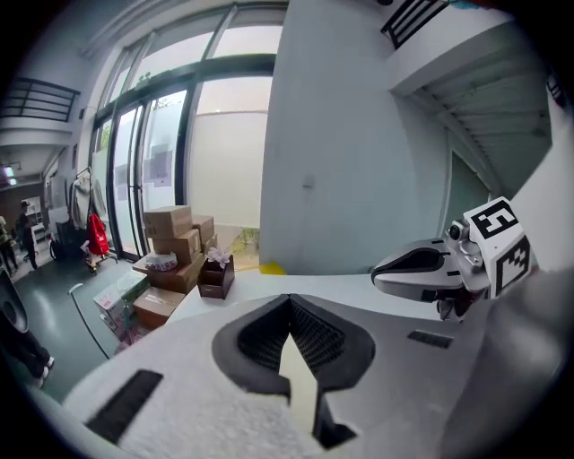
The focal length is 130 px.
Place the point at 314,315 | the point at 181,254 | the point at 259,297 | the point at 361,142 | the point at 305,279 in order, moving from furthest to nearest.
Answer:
the point at 361,142, the point at 181,254, the point at 305,279, the point at 259,297, the point at 314,315

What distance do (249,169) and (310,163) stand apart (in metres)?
0.618

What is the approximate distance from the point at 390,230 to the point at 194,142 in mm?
2264

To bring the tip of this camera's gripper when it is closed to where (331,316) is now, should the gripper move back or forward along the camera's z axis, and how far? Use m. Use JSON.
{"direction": "back", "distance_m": 0.043}

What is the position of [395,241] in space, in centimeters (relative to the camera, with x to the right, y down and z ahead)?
(115.0, 13.5, 120.8)

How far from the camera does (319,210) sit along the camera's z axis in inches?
43.26

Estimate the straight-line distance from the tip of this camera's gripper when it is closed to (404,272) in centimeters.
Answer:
12.7

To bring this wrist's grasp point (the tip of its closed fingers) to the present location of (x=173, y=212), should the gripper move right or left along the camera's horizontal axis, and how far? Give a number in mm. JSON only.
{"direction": "left", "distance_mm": 671}

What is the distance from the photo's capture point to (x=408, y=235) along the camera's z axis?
1.201 m

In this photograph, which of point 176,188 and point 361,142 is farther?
point 176,188

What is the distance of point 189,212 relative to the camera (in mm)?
861

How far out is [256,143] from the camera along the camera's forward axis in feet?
3.919

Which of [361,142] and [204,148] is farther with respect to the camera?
[204,148]

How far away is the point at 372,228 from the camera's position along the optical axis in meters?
1.158

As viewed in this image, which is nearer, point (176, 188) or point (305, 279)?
point (305, 279)

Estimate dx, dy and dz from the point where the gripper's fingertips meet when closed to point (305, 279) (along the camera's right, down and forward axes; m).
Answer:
(0.083, 0.189, 0.513)

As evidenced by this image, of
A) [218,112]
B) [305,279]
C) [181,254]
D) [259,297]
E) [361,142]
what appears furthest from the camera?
[218,112]

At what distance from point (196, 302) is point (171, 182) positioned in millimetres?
1513

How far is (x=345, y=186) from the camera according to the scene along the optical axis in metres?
1.056

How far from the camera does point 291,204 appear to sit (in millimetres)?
1079

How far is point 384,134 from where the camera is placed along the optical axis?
3.066 ft

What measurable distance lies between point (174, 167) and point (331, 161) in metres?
1.623

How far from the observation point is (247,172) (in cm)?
126.8

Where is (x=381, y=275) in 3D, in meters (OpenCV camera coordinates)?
(0.116, 0.057, 0.140)

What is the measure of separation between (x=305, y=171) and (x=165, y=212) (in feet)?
3.271

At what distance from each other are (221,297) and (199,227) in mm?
708

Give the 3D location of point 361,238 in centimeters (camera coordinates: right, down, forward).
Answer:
(71.1, 9.5, 117.9)
